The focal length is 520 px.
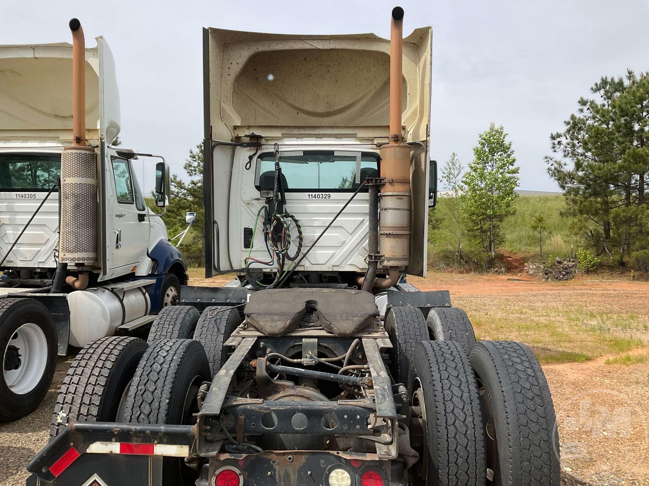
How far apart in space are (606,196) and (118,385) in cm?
2244

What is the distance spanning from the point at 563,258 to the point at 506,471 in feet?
76.2

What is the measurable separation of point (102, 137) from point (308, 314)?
369 cm

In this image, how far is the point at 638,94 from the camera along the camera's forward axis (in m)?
19.8

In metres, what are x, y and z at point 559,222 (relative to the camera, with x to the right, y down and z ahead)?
(13.36, -1.17, 29.31)

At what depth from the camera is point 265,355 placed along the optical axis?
146 inches

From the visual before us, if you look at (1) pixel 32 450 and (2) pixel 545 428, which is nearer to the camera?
(2) pixel 545 428

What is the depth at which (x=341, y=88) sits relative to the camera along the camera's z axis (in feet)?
20.8

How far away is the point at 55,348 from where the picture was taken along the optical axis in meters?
5.41

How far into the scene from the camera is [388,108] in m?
6.27

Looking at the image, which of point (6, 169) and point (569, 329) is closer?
point (6, 169)

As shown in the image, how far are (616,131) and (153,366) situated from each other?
22.2m

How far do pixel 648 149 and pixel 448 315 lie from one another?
730 inches

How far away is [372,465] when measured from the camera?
94.7 inches

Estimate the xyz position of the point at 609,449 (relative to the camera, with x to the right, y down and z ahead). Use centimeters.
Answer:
(232, 168, 418)

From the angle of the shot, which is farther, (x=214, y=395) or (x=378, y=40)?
(x=378, y=40)

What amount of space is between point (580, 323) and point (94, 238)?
9.13 meters

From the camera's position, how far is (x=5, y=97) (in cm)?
714

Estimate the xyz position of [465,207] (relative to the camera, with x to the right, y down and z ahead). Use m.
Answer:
(6.73, -1.71, 24.64)

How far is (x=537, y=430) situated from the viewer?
2.63m

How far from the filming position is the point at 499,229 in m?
24.6

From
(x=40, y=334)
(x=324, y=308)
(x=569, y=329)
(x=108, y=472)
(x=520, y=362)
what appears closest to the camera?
(x=108, y=472)

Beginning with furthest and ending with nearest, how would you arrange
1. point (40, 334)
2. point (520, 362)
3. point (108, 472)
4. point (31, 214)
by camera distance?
point (31, 214)
point (40, 334)
point (520, 362)
point (108, 472)
